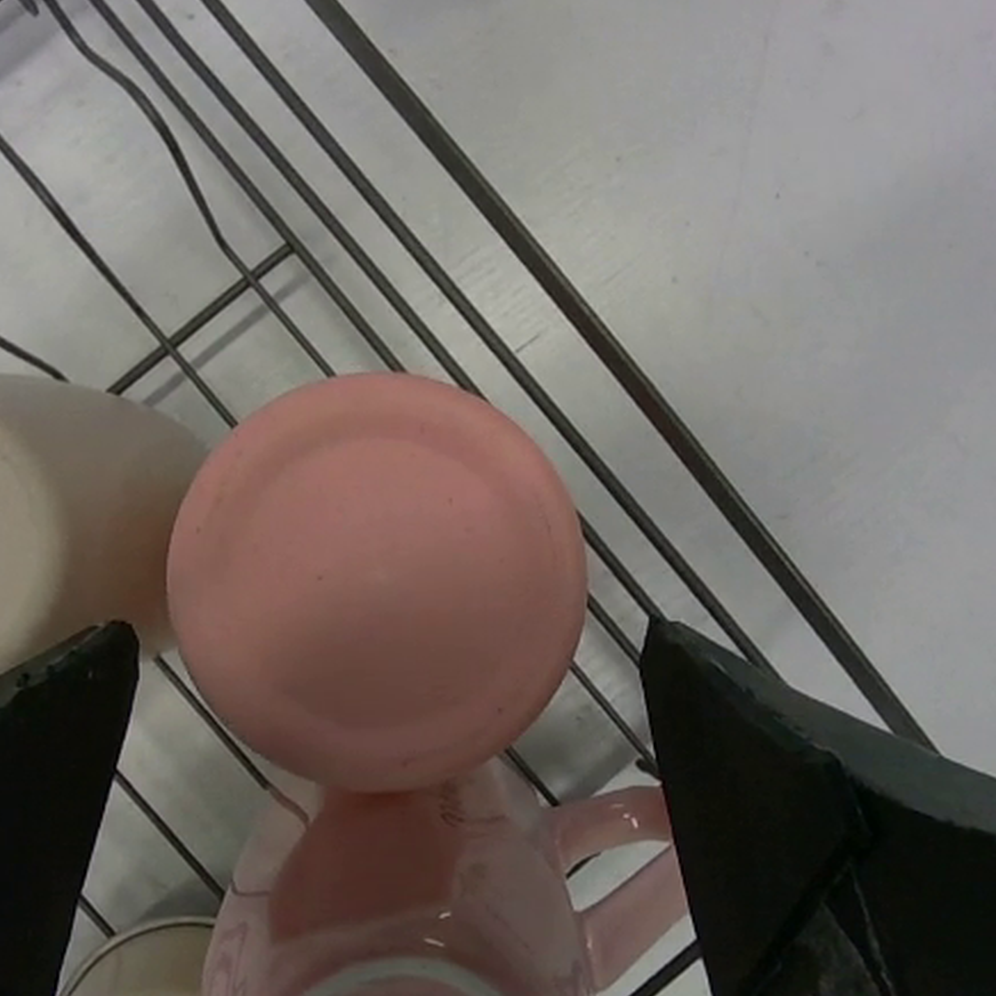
1. Is the width of the pink cup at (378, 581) over 3 cm? (yes/no)
yes
2. In this photo, which way must the pink cup travel vertically to reach the pink mug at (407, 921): up or down?
down
